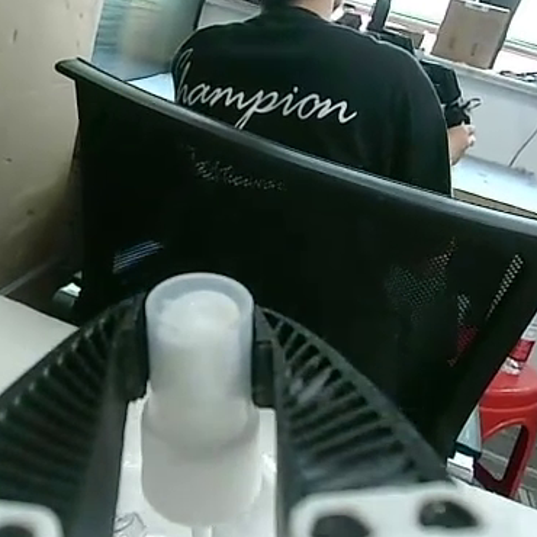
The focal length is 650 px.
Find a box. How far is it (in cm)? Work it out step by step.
Position in the image: (472, 29)
Edges: (443, 22), (500, 43)
Apparent span = sqrt((500 - 443)^2 + (43 - 22)^2) = 61 px
Actual span: about 17.9 cm
Distance = focal length * actual span / apparent span = 650 * 17.9 / 61 = 190.7 cm
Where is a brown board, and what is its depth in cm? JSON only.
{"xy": [28, 7], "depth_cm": 143.8}
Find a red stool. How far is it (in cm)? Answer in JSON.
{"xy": [514, 399], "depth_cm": 152.3}
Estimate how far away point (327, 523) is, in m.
0.07
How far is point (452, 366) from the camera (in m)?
0.68
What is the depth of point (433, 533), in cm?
7.2
